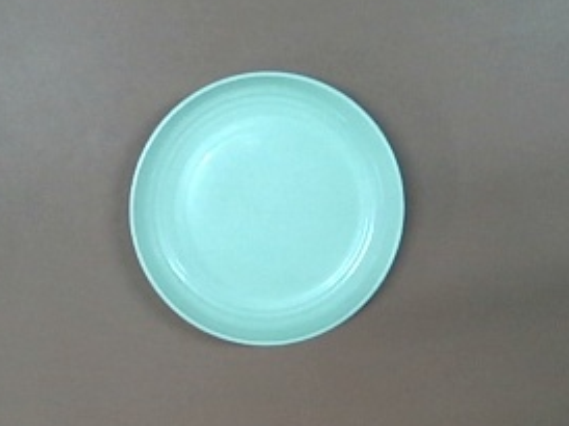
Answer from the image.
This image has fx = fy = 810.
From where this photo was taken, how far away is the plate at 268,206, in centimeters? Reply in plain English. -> The plate at 268,206 is at a depth of 60.7 centimeters.
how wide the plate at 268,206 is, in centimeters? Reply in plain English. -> The true width of the plate at 268,206 is 20.1 centimeters.
